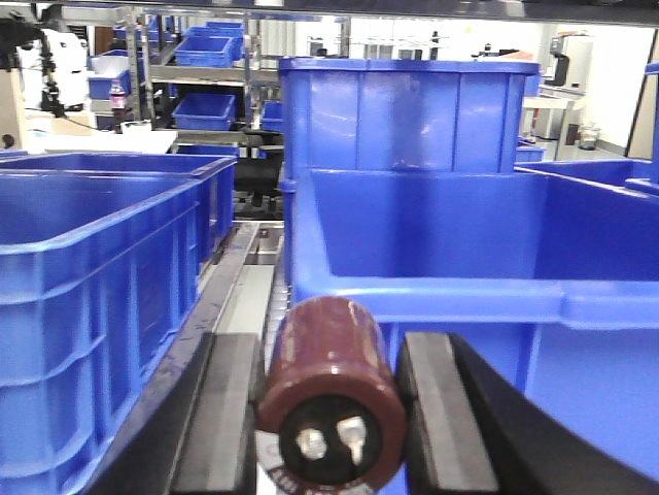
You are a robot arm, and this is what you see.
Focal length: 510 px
[request] What depth does the camera see the cylindrical capacitor at pixel <330, 356> at in cm? Roughly is fine.
[reply] 10 cm
[request] In three-dimensional space, how far apart are the cylindrical capacitor at pixel <330, 356> and the spot at pixel <135, 375> in cm? Roughly is fine.
[reply] 38 cm
[request] Checking: how far is the taller bin at pixel <407, 113> from my camera right now in cm? Roughly is fine.
[reply] 69 cm
[request] In this picture, how far from the camera is the spot at pixel <607, 188> in cm? Roughly is fine.
[reply] 55 cm
[request] Camera distance of the narrow metal track at pixel <229, 275> in cm? Roughly is fine.
[reply] 76 cm
